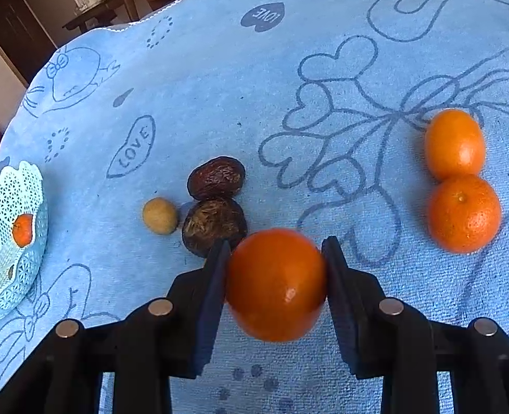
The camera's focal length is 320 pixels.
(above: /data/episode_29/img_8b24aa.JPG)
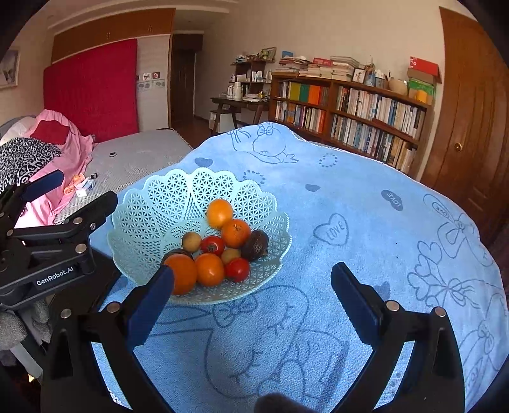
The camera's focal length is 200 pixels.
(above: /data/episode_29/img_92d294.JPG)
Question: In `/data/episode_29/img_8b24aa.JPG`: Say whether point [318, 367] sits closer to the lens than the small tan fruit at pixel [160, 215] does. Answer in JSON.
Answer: {"answer": true}

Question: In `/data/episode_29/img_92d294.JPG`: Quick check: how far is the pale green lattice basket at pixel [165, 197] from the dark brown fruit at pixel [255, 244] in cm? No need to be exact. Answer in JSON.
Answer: {"answer_cm": 16}

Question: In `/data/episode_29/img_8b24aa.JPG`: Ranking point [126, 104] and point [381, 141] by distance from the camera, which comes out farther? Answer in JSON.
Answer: {"answer": "point [126, 104]"}

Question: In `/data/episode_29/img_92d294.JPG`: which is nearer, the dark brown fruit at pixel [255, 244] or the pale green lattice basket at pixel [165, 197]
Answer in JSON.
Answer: {"answer": "dark brown fruit"}

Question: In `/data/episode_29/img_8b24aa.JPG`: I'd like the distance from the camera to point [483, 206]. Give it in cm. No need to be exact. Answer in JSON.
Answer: {"answer_cm": 12}

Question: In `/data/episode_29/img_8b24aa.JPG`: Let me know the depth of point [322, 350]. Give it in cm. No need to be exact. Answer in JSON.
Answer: {"answer_cm": 15}

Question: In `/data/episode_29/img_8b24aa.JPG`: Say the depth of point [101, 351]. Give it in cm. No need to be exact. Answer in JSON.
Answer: {"answer_cm": 7}

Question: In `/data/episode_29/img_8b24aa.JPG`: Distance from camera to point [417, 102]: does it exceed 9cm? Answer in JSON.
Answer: {"answer": true}

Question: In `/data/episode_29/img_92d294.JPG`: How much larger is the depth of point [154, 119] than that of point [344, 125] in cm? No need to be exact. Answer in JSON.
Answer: {"answer_cm": 161}

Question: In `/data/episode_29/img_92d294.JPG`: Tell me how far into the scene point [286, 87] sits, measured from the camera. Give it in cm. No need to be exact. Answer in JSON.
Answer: {"answer_cm": 178}

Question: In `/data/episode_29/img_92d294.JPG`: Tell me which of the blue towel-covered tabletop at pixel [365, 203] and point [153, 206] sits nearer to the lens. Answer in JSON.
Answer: {"answer": "point [153, 206]"}

